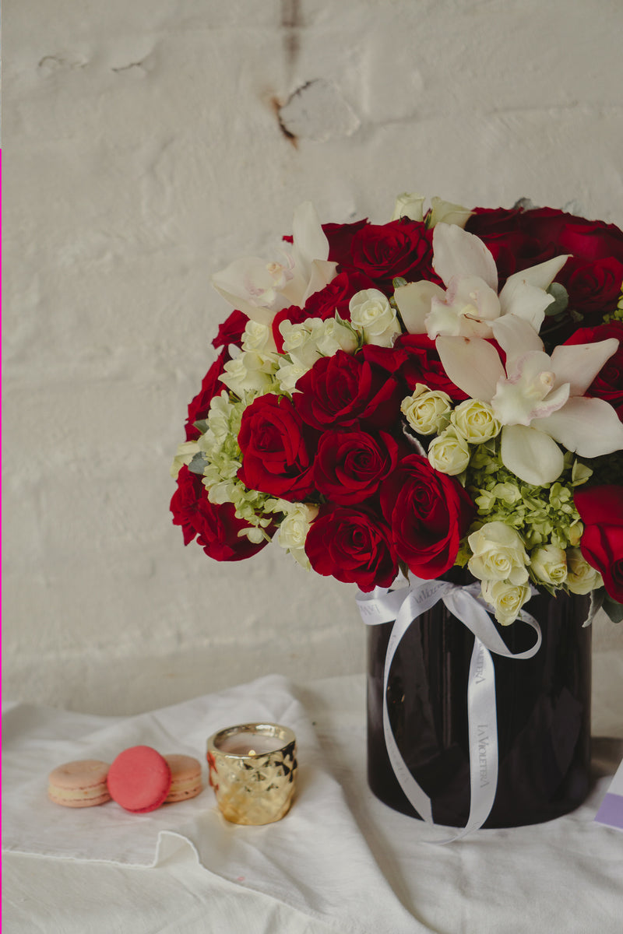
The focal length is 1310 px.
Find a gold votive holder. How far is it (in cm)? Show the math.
Position in the image: (253, 771)
Edges: (251, 723), (254, 823)
Span in the image = √((254 − 251)² + (823 − 723)²) = 100 px
Physical span ≈ 6.6 cm
Depth = focal length × physical span ÷ span in the image = 1310 × 6.6 ÷ 100 = 86.5 cm
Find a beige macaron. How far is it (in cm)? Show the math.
Position in the image: (79, 784)
Edges: (47, 788), (106, 780)
Span in the image = √((106 − 47)² + (788 − 780)²) = 60 px
Physical span ≈ 4.1 cm
Depth = focal length × physical span ÷ span in the image = 1310 × 4.1 ÷ 60 = 89.5 cm
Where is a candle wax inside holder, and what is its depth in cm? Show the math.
Position in the image: (249, 744)
Edges: (218, 744), (282, 743)
Span in the image = √((282 − 218)² + (744 − 743)²) = 64 px
Physical span ≈ 4.4 cm
Depth = focal length × physical span ÷ span in the image = 1310 × 4.4 ÷ 64 = 90.1 cm
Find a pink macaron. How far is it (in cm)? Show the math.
Position in the image: (139, 779)
Edges: (136, 812), (143, 746)
Span in the image = √((143 − 136)² + (812 − 746)²) = 66 px
Physical span ≈ 4.5 cm
Depth = focal length × physical span ÷ span in the image = 1310 × 4.5 ÷ 66 = 89.3 cm
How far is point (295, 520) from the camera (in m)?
0.773
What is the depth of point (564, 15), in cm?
111.1
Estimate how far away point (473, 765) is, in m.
0.809
